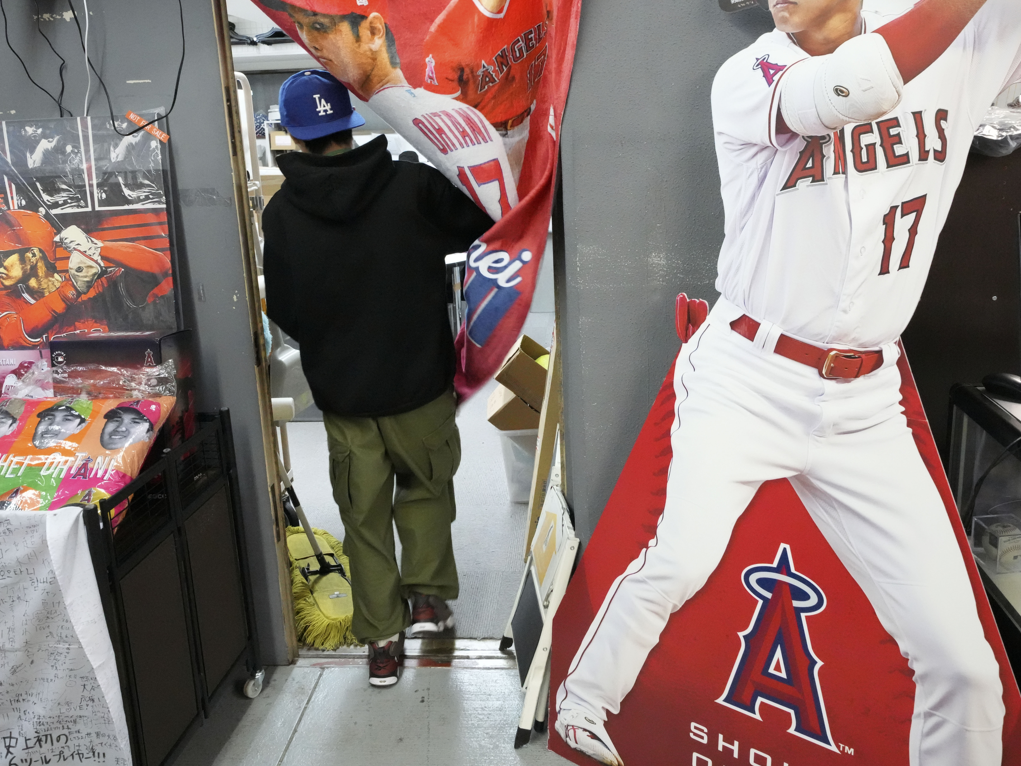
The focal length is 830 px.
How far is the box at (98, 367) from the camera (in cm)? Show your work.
Edge pixels: (53, 388), (194, 388)
Physical span ≈ 35.7 cm
Span in the image = 194 − 53 = 141 px
Depth = focal length × physical span / span in the image = 830 × 35.7 / 141 = 210.1 cm
